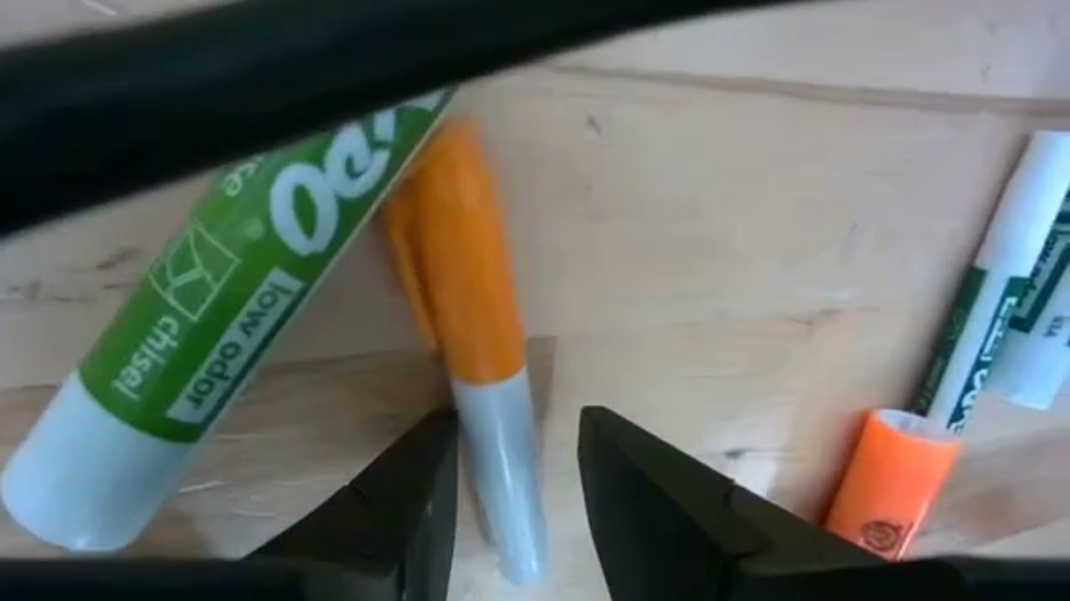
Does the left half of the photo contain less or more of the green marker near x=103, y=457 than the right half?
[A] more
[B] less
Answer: [A]
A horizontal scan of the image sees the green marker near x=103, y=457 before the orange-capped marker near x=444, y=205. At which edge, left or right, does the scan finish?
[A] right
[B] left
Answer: [A]
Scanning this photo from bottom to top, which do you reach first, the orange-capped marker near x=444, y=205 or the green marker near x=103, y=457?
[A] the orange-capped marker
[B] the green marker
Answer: [B]
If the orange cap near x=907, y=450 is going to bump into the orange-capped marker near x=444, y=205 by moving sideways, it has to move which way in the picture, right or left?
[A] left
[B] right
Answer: [A]
